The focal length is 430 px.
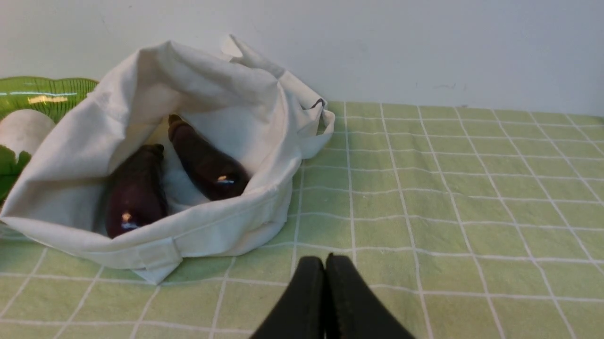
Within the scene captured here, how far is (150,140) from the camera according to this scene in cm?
43.1

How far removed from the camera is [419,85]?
549 mm

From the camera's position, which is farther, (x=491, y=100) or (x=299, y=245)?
(x=491, y=100)

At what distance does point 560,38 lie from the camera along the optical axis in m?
0.495

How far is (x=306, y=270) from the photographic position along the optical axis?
0.095 metres

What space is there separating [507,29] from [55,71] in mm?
570

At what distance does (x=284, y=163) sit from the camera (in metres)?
0.342

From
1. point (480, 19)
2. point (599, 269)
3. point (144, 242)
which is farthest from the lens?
point (480, 19)

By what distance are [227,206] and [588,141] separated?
45.2 cm

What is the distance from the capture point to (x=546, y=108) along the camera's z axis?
0.560 m

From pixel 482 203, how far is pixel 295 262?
192 millimetres

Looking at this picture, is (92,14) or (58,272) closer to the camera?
(58,272)

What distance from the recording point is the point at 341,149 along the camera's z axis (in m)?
0.472

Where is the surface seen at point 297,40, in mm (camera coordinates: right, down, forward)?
(-6, -164, 523)

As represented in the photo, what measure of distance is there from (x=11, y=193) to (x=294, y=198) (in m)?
0.218

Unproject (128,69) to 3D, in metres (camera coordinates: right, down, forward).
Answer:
(-0.136, -0.082, 0.336)

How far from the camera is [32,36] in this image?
543 millimetres

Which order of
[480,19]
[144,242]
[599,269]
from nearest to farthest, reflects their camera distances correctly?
[144,242]
[599,269]
[480,19]

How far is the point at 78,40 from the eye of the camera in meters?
0.543

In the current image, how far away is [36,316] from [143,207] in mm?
97

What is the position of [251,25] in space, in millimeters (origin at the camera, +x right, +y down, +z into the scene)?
(-61, -180, 516)

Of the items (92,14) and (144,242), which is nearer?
(144,242)

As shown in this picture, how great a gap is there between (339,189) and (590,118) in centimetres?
37.9
